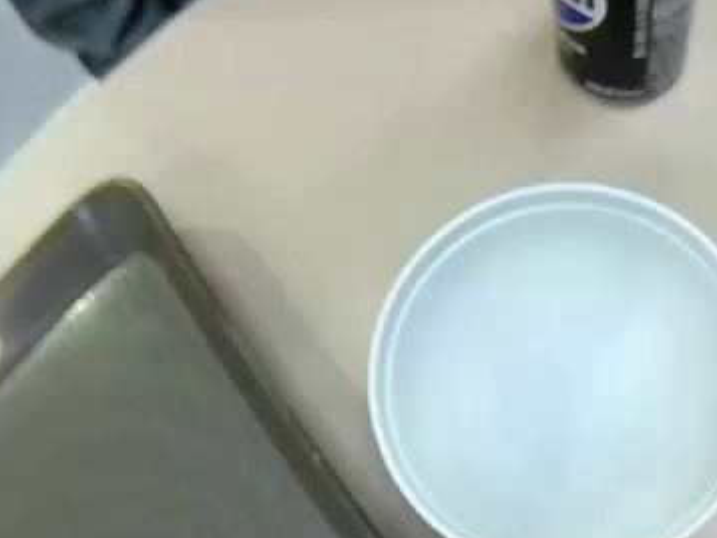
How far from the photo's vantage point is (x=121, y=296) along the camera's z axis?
27.5 centimetres

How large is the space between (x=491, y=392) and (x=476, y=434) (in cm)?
1.4

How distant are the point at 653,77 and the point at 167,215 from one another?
19.3cm

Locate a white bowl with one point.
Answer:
(569, 376)

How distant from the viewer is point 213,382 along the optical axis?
0.836 ft

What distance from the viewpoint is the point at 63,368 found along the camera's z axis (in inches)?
10.50

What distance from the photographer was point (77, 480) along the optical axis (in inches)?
9.83

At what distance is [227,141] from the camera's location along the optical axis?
28.8 cm

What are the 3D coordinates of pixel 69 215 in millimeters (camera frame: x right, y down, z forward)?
(-111, -22, 265)

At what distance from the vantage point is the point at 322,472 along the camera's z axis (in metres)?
0.218

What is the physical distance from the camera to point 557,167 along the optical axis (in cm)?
26.0

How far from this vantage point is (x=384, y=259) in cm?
26.0

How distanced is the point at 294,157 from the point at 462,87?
70mm

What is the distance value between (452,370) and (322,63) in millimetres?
136

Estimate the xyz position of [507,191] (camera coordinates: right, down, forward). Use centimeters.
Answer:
(5.3, -2.8, 25.7)
